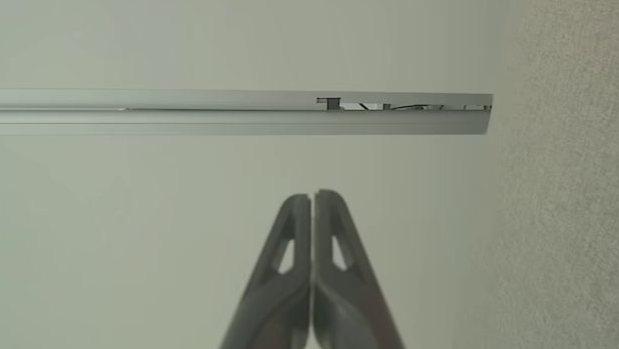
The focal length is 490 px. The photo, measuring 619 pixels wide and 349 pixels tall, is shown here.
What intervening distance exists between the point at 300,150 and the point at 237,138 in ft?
0.32

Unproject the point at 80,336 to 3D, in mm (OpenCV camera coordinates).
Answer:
(-432, 303, 923)

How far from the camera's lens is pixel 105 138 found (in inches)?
29.84

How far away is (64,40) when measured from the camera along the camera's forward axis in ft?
2.28

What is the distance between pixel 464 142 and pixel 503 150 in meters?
0.42

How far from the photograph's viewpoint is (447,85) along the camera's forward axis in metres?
0.71

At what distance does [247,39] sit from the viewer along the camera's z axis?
0.69 m

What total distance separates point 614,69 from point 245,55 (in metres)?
0.55

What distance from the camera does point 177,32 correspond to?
2.258 ft

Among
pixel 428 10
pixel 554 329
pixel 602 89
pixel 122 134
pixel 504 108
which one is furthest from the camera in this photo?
pixel 122 134

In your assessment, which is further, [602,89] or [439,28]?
[439,28]

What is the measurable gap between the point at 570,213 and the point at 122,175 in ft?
2.26

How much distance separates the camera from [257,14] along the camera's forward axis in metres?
0.68

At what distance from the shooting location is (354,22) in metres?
0.68

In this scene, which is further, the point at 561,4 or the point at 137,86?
the point at 137,86

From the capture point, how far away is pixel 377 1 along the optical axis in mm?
664

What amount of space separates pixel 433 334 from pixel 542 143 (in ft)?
2.29

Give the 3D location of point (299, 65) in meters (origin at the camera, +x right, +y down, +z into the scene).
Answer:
(-0.017, -0.157, 0.704)

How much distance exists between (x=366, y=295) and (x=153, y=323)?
91.9 centimetres

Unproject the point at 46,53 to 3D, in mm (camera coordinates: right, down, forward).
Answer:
(-384, -176, 703)

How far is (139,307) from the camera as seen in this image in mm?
892

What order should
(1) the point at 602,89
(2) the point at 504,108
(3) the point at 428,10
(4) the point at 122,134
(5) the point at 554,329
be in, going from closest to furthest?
(1) the point at 602,89 < (5) the point at 554,329 < (2) the point at 504,108 < (3) the point at 428,10 < (4) the point at 122,134

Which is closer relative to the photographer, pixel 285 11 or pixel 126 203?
pixel 285 11
